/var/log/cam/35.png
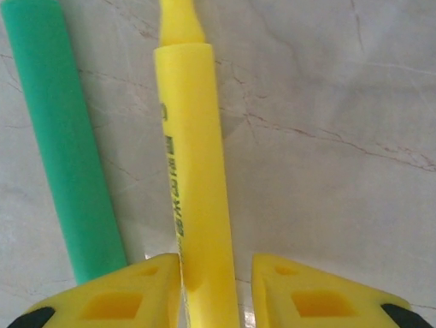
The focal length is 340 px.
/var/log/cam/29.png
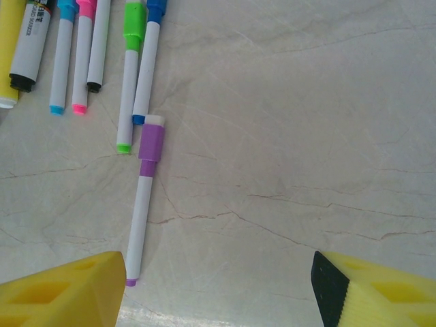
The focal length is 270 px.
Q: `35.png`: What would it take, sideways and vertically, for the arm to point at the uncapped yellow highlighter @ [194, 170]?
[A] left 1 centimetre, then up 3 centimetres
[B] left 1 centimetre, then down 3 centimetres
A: A
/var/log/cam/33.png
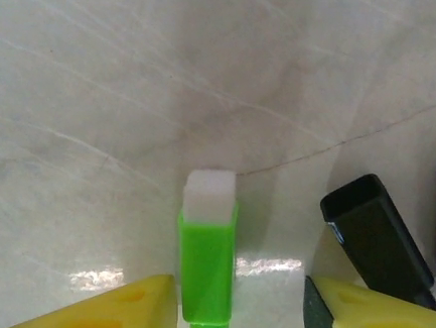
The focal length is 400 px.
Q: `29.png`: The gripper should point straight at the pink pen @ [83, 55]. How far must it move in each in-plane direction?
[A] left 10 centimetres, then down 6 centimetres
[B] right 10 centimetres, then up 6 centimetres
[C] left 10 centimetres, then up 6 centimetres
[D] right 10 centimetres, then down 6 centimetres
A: C
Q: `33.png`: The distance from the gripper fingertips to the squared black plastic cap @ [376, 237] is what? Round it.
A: 4 centimetres
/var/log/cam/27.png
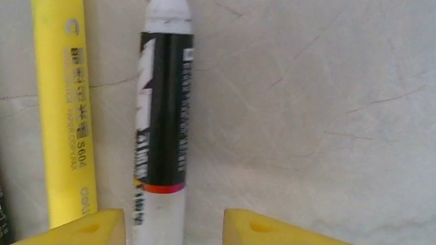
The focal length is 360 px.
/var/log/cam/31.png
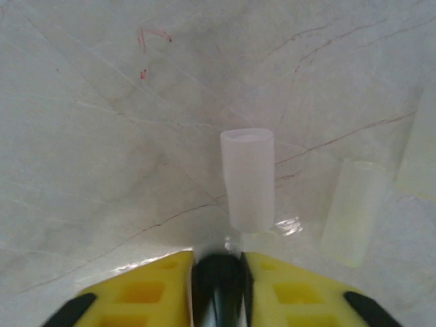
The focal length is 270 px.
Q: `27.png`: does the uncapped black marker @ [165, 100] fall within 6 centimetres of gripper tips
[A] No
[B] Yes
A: B
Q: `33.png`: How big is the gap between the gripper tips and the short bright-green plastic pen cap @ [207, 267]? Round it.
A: 2 centimetres
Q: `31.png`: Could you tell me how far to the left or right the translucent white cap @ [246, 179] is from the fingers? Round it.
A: right 1 centimetre
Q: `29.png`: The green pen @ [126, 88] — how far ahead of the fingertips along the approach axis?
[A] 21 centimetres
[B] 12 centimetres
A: B
